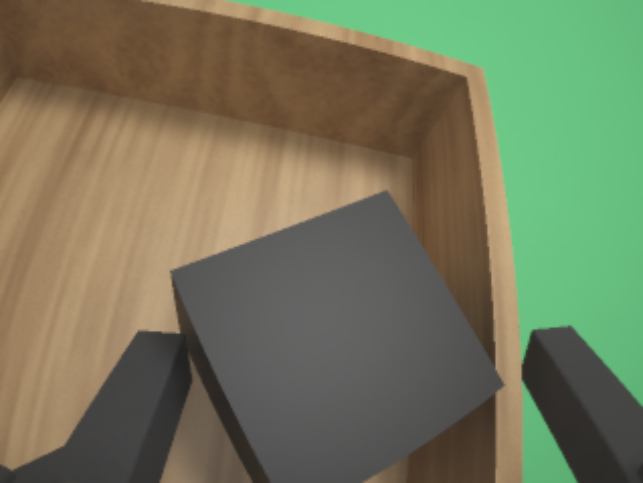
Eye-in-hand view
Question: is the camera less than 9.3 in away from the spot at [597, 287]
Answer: yep

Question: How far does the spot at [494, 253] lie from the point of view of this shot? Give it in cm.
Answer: 9.1 cm

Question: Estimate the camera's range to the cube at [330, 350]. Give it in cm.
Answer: 7.1 cm

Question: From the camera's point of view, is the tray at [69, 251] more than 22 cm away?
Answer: nope

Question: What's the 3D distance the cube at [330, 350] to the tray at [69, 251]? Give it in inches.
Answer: 2.9 in

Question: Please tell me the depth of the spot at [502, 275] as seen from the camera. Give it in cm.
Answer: 8.9 cm

